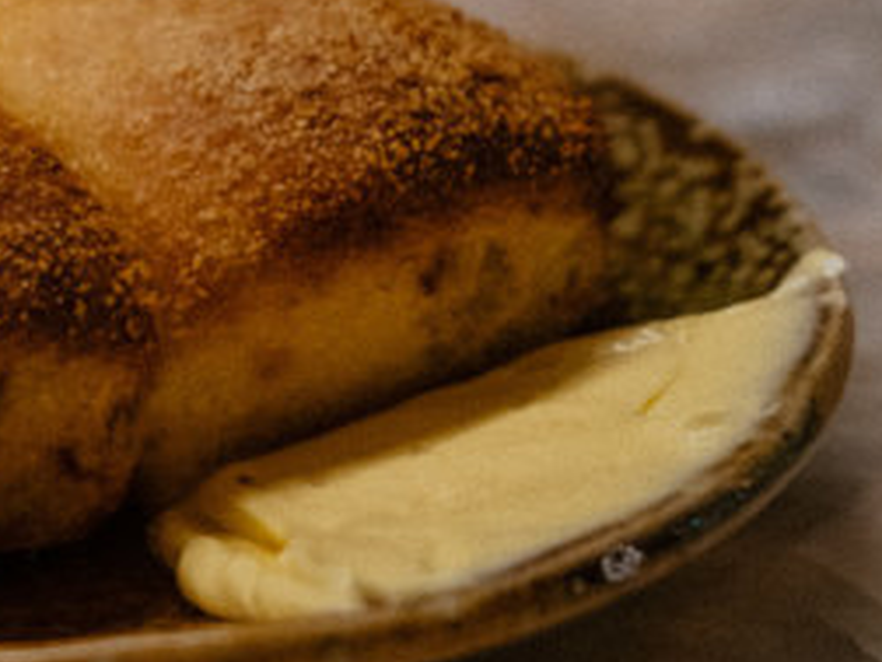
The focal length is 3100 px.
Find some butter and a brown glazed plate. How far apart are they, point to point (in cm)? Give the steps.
Butter: pixel (491, 460), depth ≈ 33.3 cm
Brown glazed plate: pixel (57, 593), depth ≈ 32.8 cm
Gap in the image plane ≈ 4.9 cm
Depth gap = 33.3 - 32.8 = 0.5 cm
Distance = sqrt(gap in the image plane^2 + depth gap^2) = sqrt(4.9^2 + 0.5^2) = 4.9 cm
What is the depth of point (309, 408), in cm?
35.2
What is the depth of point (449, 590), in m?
0.296
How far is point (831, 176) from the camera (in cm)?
47.1
